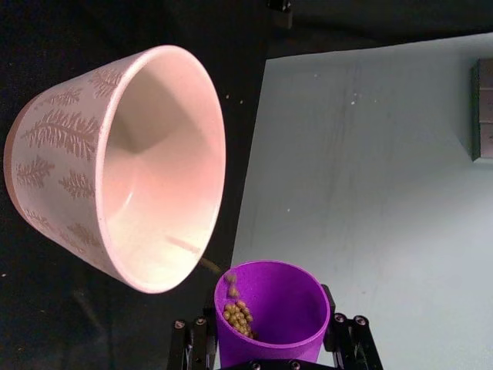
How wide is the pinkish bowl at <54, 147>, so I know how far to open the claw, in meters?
I'd say 0.134 meters.
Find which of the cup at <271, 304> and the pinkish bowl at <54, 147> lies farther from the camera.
The cup.
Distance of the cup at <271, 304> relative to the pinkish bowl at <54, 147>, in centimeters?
Best guess: 13.0 centimeters.
